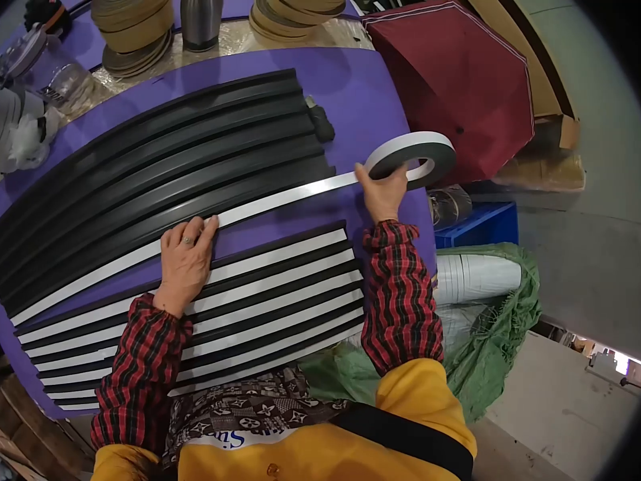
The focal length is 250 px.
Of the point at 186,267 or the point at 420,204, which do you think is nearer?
the point at 186,267

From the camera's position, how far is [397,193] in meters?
0.374

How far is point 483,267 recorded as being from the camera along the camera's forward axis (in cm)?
68.2

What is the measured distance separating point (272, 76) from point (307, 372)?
1034 millimetres

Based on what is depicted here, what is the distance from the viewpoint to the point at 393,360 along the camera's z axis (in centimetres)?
29.1

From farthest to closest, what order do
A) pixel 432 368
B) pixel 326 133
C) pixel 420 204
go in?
pixel 420 204, pixel 326 133, pixel 432 368

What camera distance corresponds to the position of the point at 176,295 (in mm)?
292

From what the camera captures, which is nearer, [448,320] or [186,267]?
[186,267]

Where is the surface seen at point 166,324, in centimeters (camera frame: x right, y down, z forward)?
(-20.1, 11.0, 26.6)

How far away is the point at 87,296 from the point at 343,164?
52.3cm

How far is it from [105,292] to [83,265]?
0.063 metres

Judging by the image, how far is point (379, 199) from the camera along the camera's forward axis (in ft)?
1.233

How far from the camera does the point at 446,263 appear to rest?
74.9cm

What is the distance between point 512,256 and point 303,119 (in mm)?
764

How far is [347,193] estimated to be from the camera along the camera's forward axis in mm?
446

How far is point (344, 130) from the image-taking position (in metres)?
0.420

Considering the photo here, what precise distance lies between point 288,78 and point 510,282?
0.855 metres

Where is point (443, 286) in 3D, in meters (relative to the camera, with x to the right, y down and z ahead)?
(0.411, 0.145, 0.734)

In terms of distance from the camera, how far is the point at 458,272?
28.48 inches

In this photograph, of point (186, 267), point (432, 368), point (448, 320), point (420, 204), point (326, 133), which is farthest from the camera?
point (448, 320)

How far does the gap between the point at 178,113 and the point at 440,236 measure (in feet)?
3.492

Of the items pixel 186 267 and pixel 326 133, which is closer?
pixel 186 267

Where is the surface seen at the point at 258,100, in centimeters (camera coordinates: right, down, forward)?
(-9.7, -23.6, 35.5)
